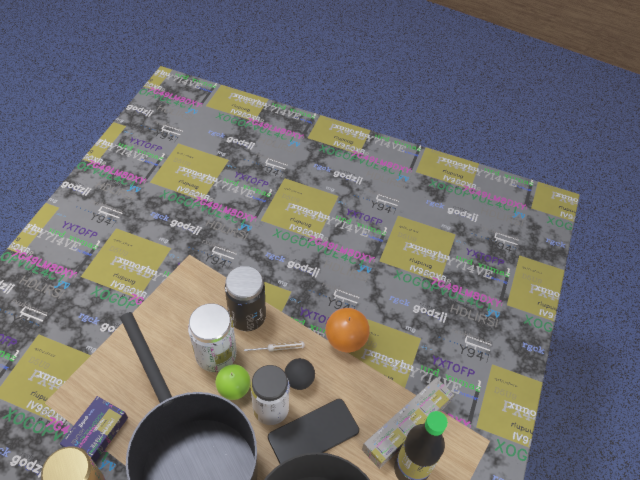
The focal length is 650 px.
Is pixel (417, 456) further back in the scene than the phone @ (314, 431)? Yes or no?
no

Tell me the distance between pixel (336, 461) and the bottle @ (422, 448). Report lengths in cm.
roughly 14.1 centimetres

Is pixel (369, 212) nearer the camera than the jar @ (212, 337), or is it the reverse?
the jar @ (212, 337)

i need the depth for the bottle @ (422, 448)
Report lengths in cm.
roughly 97.1 centimetres

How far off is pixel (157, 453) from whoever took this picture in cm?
roughly 110.6 centimetres

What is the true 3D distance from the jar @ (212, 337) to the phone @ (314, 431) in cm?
roughly 24.6 centimetres

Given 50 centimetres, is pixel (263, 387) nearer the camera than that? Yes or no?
no

